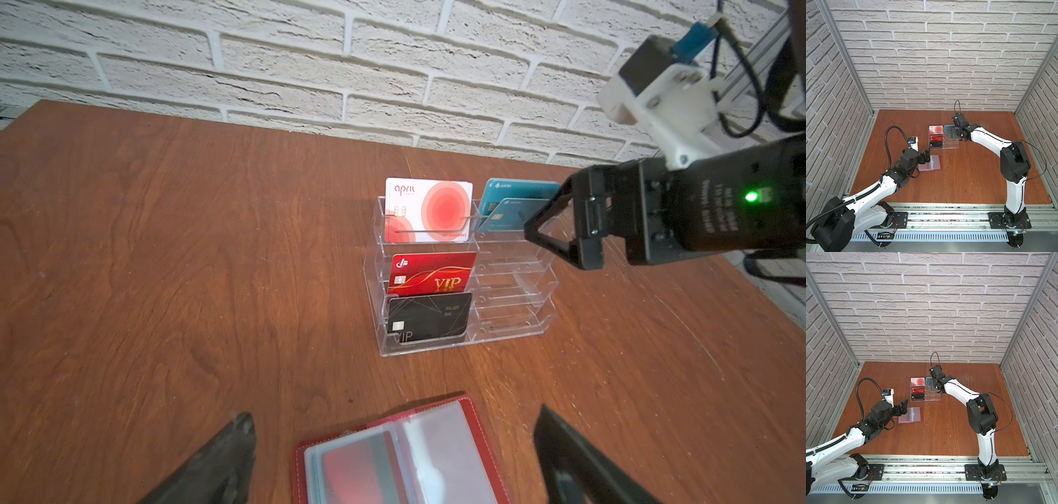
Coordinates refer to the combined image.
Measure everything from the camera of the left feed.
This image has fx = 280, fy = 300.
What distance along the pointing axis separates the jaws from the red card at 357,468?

Roughly 5.5 centimetres.

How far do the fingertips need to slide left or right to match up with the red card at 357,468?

Close to 2.5 centimetres to the left.

